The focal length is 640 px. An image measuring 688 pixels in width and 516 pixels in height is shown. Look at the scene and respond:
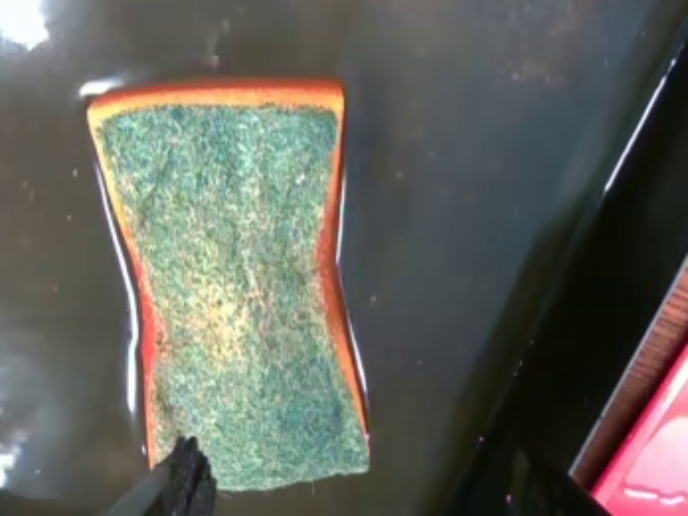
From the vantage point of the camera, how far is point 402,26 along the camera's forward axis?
155mm

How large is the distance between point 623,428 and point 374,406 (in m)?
0.079

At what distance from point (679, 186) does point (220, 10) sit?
4.55 inches

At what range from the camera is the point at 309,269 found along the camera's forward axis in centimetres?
15.7

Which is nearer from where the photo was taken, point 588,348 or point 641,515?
point 588,348

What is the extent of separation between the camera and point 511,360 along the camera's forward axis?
0.182 m

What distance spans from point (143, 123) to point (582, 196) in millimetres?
114

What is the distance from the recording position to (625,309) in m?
0.153

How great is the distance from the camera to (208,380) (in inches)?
6.31

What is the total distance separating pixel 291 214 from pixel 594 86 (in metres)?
0.086

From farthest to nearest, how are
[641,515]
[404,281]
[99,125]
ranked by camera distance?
[641,515] > [404,281] > [99,125]

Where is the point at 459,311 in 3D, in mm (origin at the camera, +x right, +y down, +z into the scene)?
(32, 15, 176)

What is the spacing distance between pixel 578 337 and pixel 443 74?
76mm

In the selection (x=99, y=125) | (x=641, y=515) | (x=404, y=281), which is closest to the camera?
(x=99, y=125)

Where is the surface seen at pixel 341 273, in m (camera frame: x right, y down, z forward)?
(-0.001, 0.004, 0.169)

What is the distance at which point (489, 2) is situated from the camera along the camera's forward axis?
0.156 meters

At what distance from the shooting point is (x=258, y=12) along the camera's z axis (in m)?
0.150

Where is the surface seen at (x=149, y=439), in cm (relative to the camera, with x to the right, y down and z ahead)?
(-5.1, 4.8, 16.9)

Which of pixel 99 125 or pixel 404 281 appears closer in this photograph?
pixel 99 125

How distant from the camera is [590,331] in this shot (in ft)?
0.530

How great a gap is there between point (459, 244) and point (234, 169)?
6.3 centimetres

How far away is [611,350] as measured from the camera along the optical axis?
153mm

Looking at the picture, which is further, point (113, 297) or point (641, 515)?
point (641, 515)
